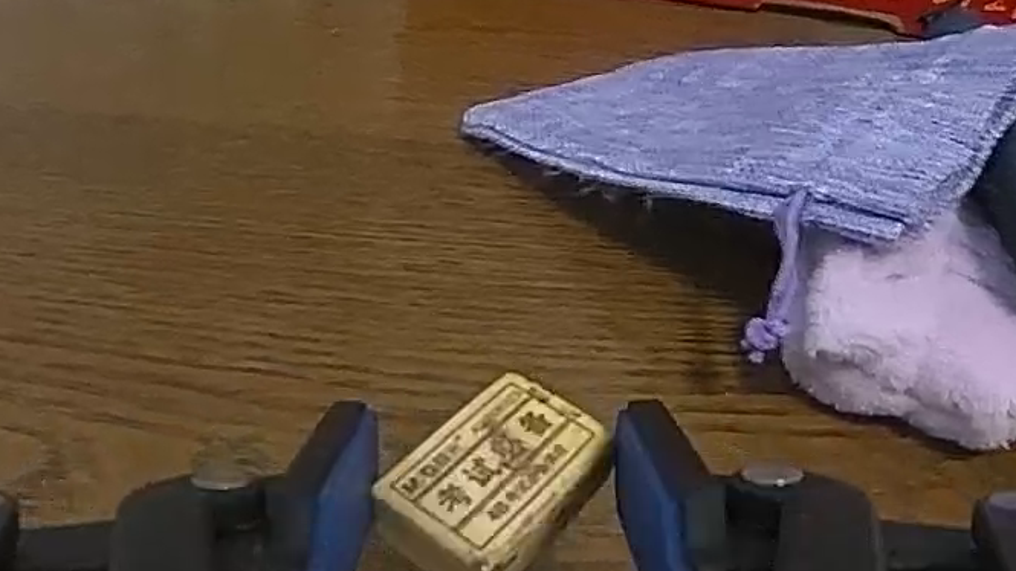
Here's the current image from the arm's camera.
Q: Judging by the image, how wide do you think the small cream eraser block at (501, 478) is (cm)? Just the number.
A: 2.1
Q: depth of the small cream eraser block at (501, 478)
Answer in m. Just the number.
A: 0.148
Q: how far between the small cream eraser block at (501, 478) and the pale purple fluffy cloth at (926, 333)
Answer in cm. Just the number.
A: 11.5
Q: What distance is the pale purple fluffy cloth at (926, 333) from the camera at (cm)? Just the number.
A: 22.3
